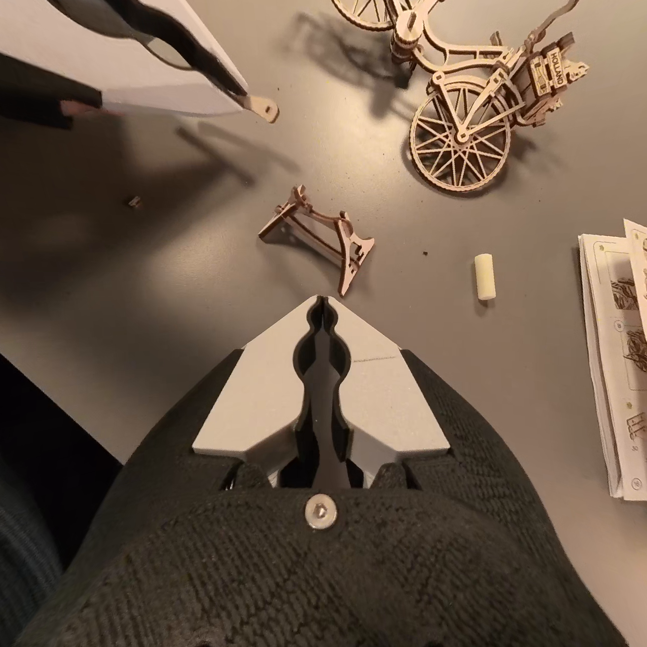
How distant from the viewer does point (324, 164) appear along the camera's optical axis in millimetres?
170

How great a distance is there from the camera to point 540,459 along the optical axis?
0.518ft

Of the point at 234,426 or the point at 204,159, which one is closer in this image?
the point at 234,426

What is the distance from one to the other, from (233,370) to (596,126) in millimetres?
318

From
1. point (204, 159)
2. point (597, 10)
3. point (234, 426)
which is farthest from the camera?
point (597, 10)

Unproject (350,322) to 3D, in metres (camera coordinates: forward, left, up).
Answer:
(0.111, -0.011, 0.000)

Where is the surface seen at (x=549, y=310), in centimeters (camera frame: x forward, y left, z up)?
(17.6, -14.7, 0.8)

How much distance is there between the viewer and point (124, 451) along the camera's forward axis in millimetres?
128

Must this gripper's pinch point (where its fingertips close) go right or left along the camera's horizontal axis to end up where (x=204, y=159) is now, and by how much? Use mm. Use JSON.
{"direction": "left", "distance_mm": 69}

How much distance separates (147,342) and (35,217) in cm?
8.6

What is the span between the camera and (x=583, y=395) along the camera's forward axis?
0.17 metres

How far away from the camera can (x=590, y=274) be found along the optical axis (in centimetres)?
17.6

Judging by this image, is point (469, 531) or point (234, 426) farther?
point (234, 426)

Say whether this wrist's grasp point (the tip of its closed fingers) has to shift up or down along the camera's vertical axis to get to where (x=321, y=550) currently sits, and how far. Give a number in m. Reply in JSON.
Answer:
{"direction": "down", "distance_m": 0.051}

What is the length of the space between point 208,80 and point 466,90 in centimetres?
15.6

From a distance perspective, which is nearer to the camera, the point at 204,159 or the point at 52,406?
the point at 52,406

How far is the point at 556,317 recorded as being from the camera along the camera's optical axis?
176 mm

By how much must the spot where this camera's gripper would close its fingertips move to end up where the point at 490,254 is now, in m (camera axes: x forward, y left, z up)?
(0.014, -0.103, 0.029)

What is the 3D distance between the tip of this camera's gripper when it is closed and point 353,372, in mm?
73

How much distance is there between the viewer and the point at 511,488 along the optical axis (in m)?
0.06

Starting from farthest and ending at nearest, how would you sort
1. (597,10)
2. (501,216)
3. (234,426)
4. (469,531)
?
(597,10) → (501,216) → (234,426) → (469,531)

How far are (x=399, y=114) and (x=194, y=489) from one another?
233 mm

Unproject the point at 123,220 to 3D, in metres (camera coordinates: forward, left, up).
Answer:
(0.146, 0.107, 0.055)

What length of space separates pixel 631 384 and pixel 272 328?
220mm

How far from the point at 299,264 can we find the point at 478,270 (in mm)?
111

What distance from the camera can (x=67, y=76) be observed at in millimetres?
99

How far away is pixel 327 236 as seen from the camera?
0.16m
